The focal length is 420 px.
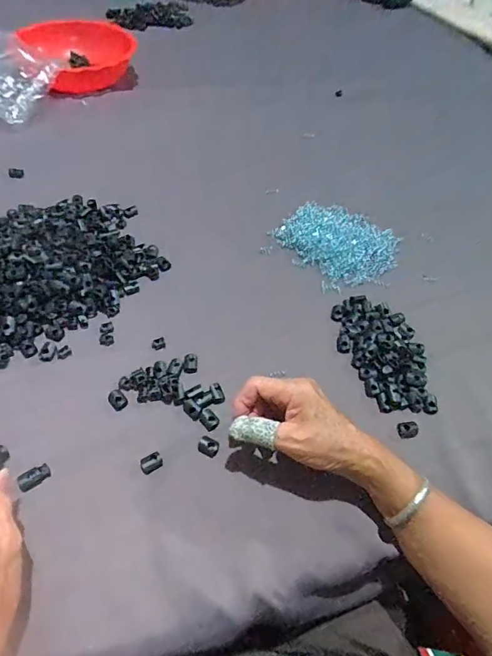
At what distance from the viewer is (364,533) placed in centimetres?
39.6

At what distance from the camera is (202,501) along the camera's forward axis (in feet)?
1.324

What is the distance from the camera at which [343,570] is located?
379mm

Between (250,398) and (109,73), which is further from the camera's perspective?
(109,73)

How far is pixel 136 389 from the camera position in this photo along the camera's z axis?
1.524 feet

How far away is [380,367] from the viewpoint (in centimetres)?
49.4

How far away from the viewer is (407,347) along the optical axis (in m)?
0.516

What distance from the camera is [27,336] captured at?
1.610ft

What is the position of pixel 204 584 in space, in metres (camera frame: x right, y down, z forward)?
(-0.036, 0.221, 0.364)

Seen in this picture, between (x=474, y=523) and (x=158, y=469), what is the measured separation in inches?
11.36

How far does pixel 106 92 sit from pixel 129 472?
0.789 metres

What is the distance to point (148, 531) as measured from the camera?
1.283 ft

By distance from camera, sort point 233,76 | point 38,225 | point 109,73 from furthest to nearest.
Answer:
point 233,76 → point 109,73 → point 38,225

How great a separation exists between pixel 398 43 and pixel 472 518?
1.180 metres

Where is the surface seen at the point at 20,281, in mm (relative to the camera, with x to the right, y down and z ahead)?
(-264, -55, 497)

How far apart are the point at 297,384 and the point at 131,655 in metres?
0.255

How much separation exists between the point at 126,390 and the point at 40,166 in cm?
44.0

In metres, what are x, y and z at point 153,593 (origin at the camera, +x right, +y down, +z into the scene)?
(-0.079, 0.228, 0.364)

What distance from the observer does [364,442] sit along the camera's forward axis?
373mm

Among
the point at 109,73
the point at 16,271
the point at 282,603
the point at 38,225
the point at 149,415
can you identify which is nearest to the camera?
the point at 282,603

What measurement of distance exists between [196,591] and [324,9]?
59.02 inches

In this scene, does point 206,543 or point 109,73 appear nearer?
point 206,543

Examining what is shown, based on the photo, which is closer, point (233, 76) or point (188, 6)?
point (233, 76)
